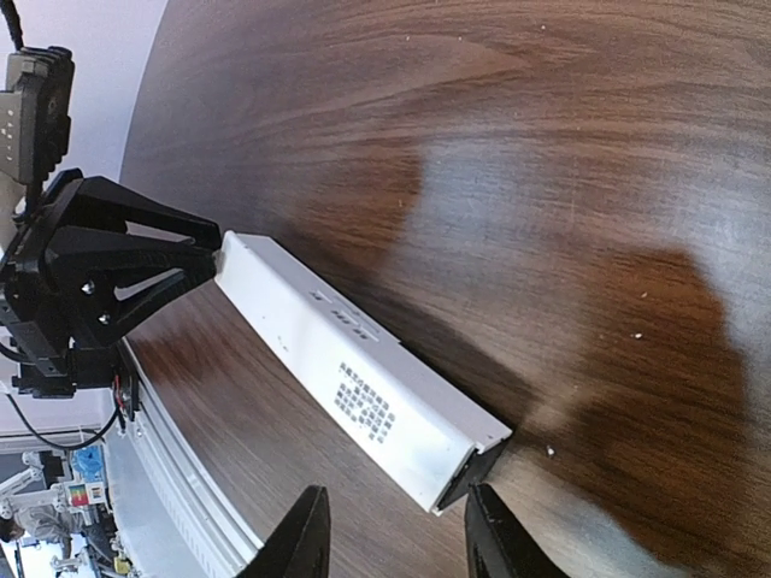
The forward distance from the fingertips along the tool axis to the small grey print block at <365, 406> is 3.4 centimeters.
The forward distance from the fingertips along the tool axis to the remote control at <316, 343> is 5.6 centimeters.
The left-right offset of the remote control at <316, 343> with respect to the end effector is 2.8 centimeters to the left.
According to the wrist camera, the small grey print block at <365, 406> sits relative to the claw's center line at 0.4 centimeters up.
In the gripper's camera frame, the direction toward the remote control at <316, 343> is up.
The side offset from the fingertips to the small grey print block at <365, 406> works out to 1.0 centimeters to the left.
